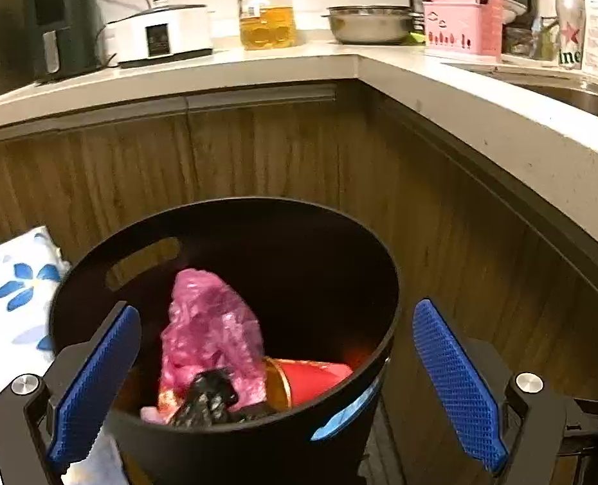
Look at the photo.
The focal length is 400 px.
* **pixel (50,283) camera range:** 38.0 cm.
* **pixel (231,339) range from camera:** 32.3 cm.
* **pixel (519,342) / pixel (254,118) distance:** 61.8 cm.
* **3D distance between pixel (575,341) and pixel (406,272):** 40.2 cm.
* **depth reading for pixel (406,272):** 62.6 cm.
